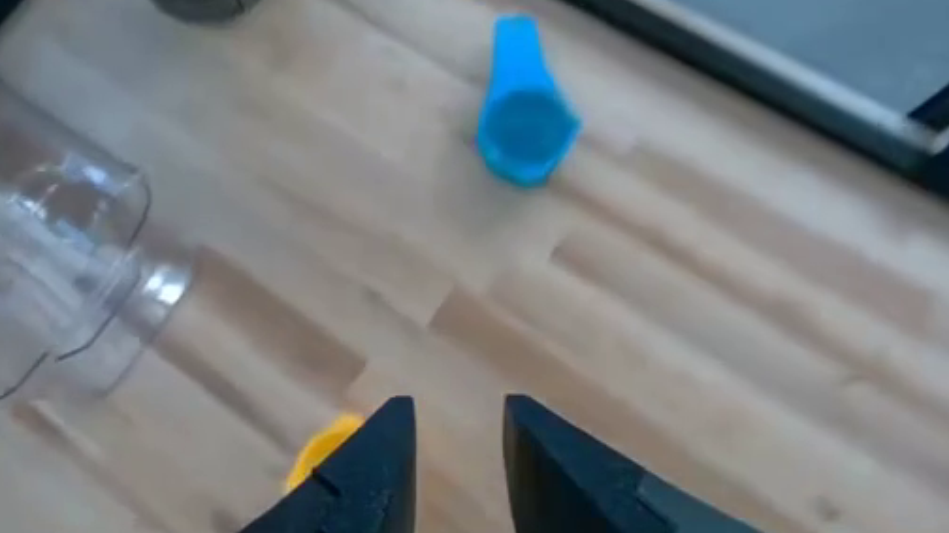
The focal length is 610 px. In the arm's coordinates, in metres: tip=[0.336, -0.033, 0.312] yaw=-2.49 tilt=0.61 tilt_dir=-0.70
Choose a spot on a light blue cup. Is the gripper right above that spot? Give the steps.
Light blue cup: at (528, 119)
Going straight down, the gripper lands at: (493, 449)
Gap right in the picture: about 0.033 m
Gap up in the picture: about 0.233 m
Picture right, in the arm's axes = (cos(yaw), sin(yaw)) = (cos(-2.49), sin(-2.49)) = (-0.795, -0.606)
Picture up, in the arm's axes = (-sin(yaw), cos(yaw)) = (0.606, -0.795)
Move = gap right * picture right + gap up * picture up = 0.033 * (-0.795, -0.606) + 0.233 * (0.606, -0.795) = (0.115, -0.205) m
Target = tip + move = (0.336, -0.033) + (0.115, -0.205) = (0.451, -0.238) m
Distance to move = sqrt(0.115^2 + (-0.205)^2) = 0.235 m
Lined up (within 0.02 m)? 0.235 >= 0.02, so no
